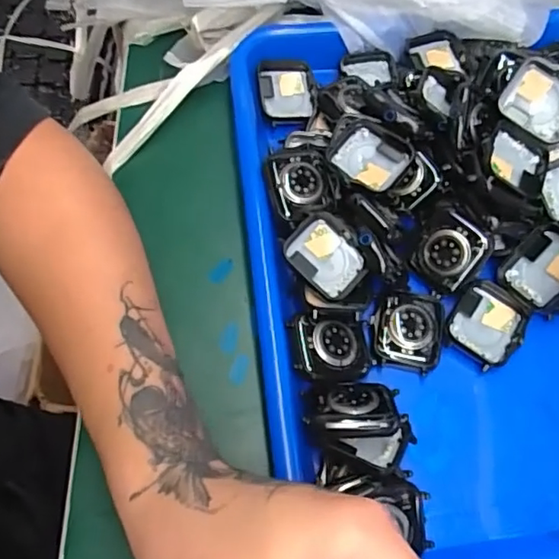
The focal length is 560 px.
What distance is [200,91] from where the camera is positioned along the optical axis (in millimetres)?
373

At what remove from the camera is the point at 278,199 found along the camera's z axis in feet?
1.012

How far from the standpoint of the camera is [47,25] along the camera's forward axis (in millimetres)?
1076

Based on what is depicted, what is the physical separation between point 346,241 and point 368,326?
4.7 cm

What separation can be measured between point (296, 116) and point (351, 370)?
0.168m

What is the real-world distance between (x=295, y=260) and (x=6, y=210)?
14.7 centimetres

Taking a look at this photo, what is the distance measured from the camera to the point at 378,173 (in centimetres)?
31.7

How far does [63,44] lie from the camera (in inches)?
40.33

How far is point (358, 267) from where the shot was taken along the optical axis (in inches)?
11.99

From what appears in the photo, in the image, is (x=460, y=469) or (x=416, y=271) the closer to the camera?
(x=460, y=469)

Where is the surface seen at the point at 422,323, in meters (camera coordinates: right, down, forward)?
(0.077, 0.024, 0.304)

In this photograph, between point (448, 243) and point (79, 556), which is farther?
point (448, 243)

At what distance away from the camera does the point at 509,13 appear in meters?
0.342

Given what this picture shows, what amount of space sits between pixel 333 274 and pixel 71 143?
158 mm

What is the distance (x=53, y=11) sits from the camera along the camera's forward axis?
1065mm

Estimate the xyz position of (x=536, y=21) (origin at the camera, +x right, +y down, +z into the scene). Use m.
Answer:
(0.163, -0.164, 0.358)

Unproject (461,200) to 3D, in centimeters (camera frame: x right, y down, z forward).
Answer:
(10.3, -4.5, 31.9)

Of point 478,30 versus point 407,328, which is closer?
point 407,328

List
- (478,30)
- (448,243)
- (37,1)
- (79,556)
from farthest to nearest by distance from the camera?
(37,1) → (478,30) → (448,243) → (79,556)

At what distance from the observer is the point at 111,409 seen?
217 millimetres

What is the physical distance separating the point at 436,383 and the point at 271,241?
11.6 centimetres

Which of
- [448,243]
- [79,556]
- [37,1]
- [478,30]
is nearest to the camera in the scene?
[79,556]

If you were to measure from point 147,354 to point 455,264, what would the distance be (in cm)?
17.2
